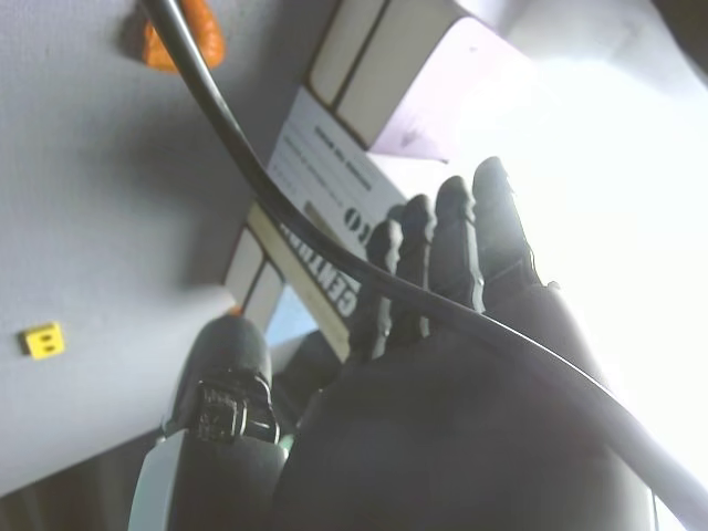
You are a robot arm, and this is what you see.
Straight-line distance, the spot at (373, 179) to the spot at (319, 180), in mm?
54 mm

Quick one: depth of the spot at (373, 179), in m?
0.245 m

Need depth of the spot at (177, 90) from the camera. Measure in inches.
8.8 in

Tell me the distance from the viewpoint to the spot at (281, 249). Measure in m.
0.328 m

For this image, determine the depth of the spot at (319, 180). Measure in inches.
10.9 in

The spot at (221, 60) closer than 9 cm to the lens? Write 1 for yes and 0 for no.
0

